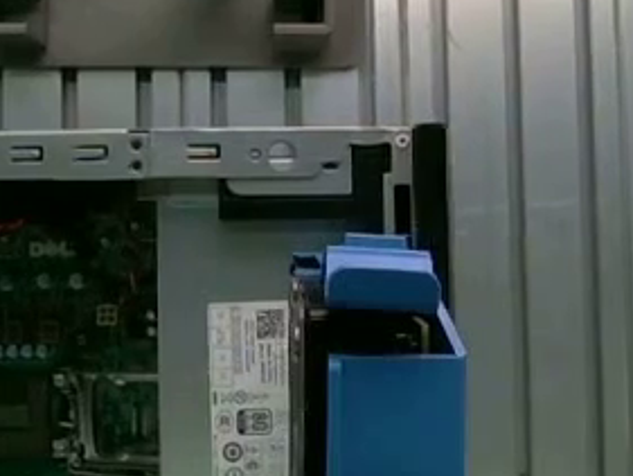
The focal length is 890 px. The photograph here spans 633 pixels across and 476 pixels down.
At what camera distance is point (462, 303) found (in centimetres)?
47.8

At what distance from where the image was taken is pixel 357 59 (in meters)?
0.471

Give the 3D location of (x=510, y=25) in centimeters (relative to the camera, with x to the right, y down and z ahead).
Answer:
(10.4, -11.4, 47.4)

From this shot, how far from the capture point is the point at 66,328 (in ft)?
1.483

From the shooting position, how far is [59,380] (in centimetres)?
45.2

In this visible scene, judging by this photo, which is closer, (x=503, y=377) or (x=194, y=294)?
(x=194, y=294)

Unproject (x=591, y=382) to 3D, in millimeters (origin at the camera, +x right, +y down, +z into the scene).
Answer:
(147, 76, 482)

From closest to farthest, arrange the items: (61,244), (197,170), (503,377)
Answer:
1. (197,170)
2. (61,244)
3. (503,377)

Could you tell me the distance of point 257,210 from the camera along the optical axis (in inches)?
12.26

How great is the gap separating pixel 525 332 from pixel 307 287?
35.6 cm

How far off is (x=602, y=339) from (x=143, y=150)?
0.291 m

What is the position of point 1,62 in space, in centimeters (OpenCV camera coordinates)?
(-16.5, -9.2, 45.8)

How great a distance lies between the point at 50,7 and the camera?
457mm

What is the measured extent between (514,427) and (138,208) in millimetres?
229

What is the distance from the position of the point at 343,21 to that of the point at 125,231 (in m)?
0.158

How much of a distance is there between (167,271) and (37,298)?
0.163m

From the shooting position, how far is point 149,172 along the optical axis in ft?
0.985

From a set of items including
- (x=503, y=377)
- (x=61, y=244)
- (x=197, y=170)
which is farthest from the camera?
(x=503, y=377)

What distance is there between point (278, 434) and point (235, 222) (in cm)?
7.6

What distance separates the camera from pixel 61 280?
17.80 inches

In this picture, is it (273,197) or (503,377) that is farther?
(503,377)

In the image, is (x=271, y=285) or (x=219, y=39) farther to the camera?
(x=219, y=39)

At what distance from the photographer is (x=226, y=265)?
12.46 inches
